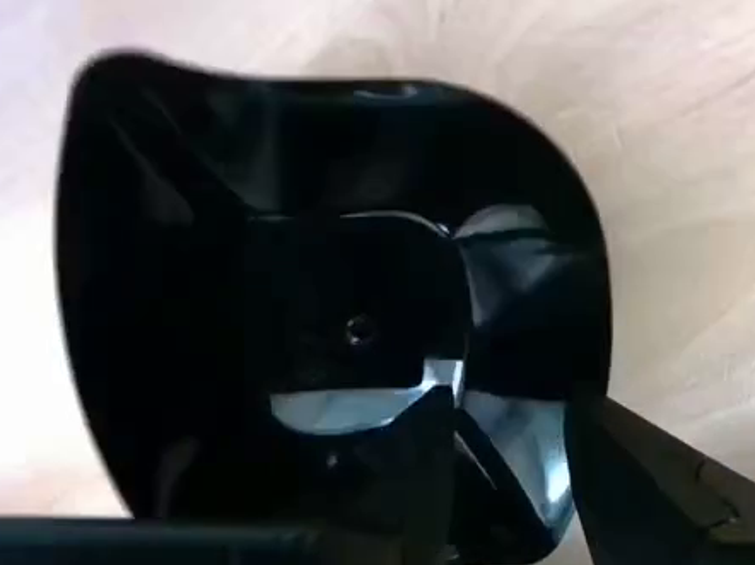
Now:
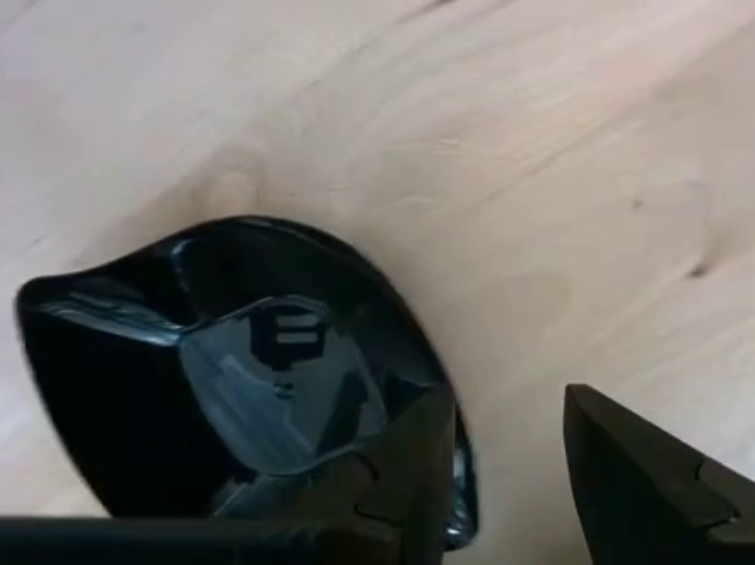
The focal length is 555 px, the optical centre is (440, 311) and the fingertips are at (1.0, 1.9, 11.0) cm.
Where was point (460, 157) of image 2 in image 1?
[650, 53]
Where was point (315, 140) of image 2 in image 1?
[456, 29]
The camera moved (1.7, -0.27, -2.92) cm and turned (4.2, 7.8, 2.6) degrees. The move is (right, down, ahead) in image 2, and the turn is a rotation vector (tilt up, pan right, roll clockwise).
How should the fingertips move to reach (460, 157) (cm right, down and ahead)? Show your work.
In image 1: (650, 53)
Lens distortion: small
Corrected for the turn = (650, 53) rotated by (-4.2, -7.8, -2.6) degrees = (552, 103)
Disparity in x = 552 - 460 = 92 px
Pixels from centre = 552 - 440 = 112 px
Depth = (focal length × move right - pixels from centre × move ahead) / disparity = (555 × 1.7 - 112 × (-2.92)) / 92 = (943.5 - (-327.04)) / 92 = 1270.54 / 92 = 13.8 cm
Right of the camera = (x - centre x) × depth / focal length = (460 - 440) × 13.8 / 555 = 0.5 cm
Down from the camera = (y - centre y) × depth / focal length = (157 - 311) × 13.8 / 555 = -3.8 cm
From the fingertips = (right, down, depth) - fingertips = (0.5, -3.8, 13.8) - (1.0, 1.9, 11.0) = (-0.5, -5.7, 2.8) cm
Would closing now pinch that exact spot? no
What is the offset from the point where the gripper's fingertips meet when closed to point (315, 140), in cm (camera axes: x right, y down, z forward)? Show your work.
In image 1: (456, 29)
Lens distortion: small
Corrected for the turn = (456, 29) rotated by (-4.2, -7.8, -2.6) degrees = (369, 78)
Disparity in y = 78 - 140 = -62 px
Pixels from centre = 78 - 311 = -233 px
Depth = (focal length × move down - pixels from centre × move ahead) / disparity = (555 × (-0.27) - (-233) × (-2.92)) / (-62) = (-149.85 - 680.36) / (-62) = -830.21 / (-62) = 13.4 cm
Right of the camera = (x - centre x) × depth / focal length = (315 - 440) × 13.4 / 555 = -3.0 cm
Down from the camera = (y - centre y) × depth / focal length = (140 - 311) × 13.4 / 555 = -4.1 cm
From the fingertips = (right, down, depth) - fingertips = (-3.0, -4.1, 13.4) - (1.0, 1.9, 11.0) = (-4.0, -6.0, 2.4) cm
Would closing now pinch that exact spot? no
